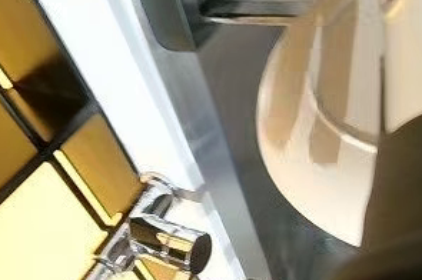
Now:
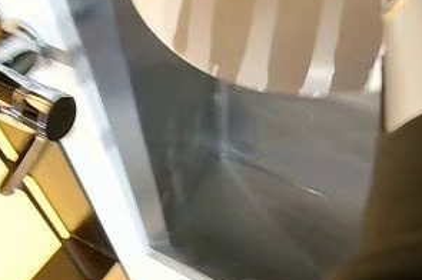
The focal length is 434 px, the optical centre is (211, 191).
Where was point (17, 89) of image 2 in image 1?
[161, 233]
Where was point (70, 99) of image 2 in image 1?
[206, 236]
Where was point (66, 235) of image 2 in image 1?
out of view
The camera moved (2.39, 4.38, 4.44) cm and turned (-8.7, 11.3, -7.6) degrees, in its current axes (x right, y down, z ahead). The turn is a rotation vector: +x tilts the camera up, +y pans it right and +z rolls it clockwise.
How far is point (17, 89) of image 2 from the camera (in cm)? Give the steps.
Match in image 1: (161, 233)
Lens distortion: small
Corrected for the turn = (161, 233) rotated by (8.7, -11.3, 7.6) degrees = (70, 154)
Disparity in y = 154 - 89 = 65 px
Pixels from centre = 154 - 191 = -37 px
Depth = (focal length * move down - pixels from centre * move ahead) / disparity = (434 * 4.38 - (-37) * 4.44) / 65 = (1900.92 - (-164.28)) / 65 = 2065.2 / 65 = 31.8 cm
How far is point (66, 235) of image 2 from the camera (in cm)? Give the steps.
Match in image 1: out of view, so can't triangulate
Depth by eye ≈ 66.9 cm
